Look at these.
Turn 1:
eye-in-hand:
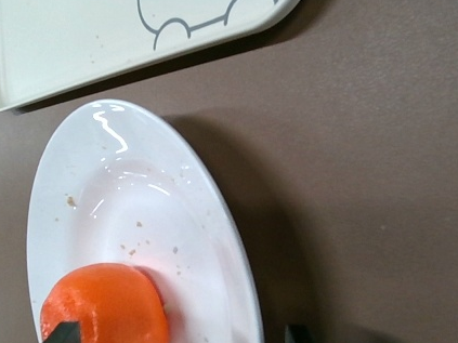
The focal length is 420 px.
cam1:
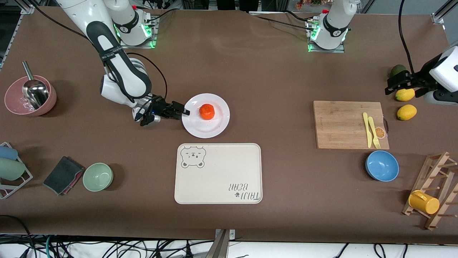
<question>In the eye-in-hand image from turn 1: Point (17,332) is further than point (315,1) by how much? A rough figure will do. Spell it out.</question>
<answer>Two hundred fifty-seven millimetres.</answer>
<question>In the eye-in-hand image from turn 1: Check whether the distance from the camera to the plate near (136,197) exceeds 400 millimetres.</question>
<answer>No.</answer>
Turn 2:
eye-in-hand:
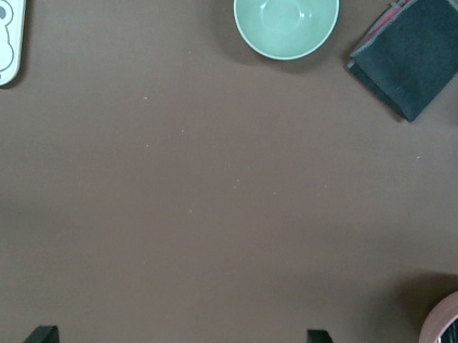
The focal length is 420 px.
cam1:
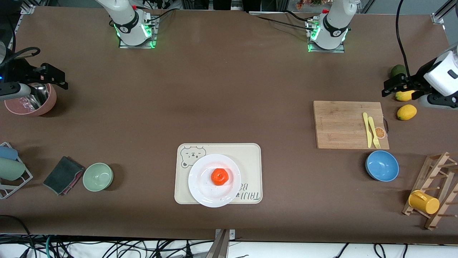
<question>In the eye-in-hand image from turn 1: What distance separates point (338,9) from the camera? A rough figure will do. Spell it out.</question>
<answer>One hundred sixty-three millimetres.</answer>
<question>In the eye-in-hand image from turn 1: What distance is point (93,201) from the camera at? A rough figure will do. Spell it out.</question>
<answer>Two hundred seventy-five millimetres.</answer>
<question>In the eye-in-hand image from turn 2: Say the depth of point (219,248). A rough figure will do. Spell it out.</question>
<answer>Five hundred eighty-eight millimetres.</answer>
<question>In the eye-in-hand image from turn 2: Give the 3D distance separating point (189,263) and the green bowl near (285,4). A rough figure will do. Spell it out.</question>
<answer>Three hundred sixty-seven millimetres.</answer>
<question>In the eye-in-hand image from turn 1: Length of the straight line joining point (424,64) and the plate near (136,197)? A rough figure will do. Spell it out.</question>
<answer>One hundred seventy-two millimetres.</answer>
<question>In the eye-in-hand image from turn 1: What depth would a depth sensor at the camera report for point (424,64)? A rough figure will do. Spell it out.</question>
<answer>One hundred forty-three millimetres.</answer>
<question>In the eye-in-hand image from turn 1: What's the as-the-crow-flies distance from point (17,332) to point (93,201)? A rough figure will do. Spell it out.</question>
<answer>Two hundred fifty-two millimetres.</answer>
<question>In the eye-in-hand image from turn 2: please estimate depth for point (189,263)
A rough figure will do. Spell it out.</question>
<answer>Five hundred ninety-two millimetres.</answer>
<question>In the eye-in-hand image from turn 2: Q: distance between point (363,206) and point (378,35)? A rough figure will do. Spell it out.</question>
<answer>Two hundred twenty-three millimetres.</answer>
